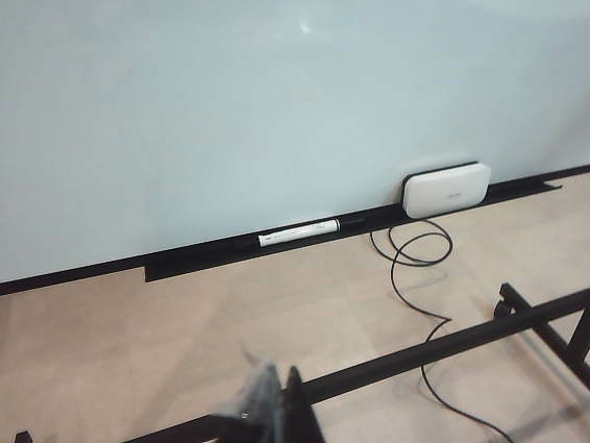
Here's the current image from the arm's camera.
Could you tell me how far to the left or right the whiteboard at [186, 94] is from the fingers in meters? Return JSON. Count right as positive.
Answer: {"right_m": -0.134}
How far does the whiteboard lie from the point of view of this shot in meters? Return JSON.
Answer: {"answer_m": 0.473}
